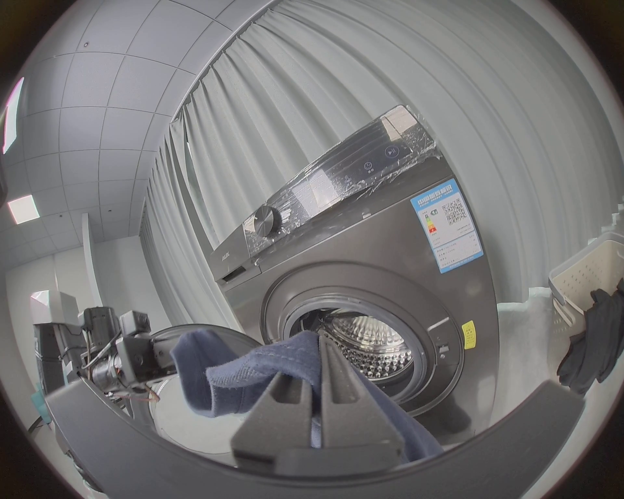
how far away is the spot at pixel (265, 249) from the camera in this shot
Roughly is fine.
I'd say 33 centimeters.
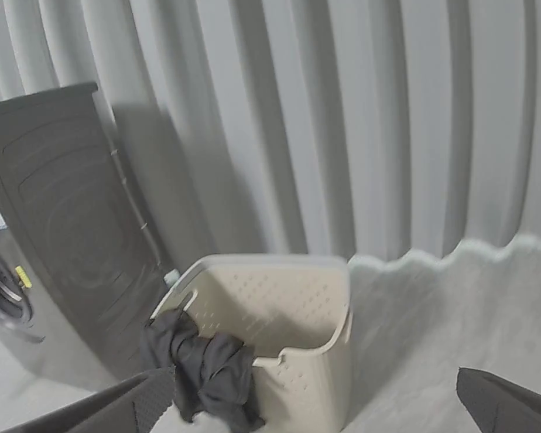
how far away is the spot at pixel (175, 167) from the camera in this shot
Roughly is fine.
I'd say 109 centimeters.
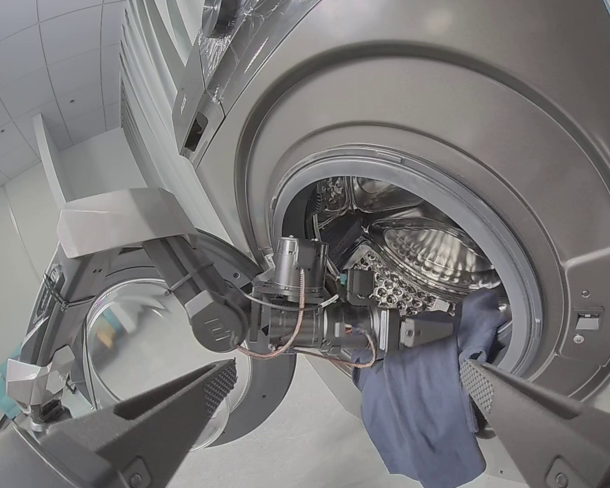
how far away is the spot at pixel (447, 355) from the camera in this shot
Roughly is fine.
I'd say 23 centimeters.
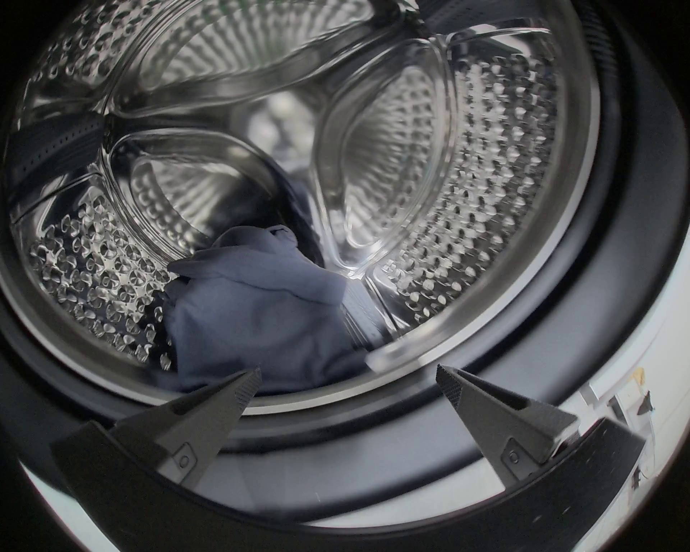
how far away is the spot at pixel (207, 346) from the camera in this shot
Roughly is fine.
I'd say 11 centimeters.
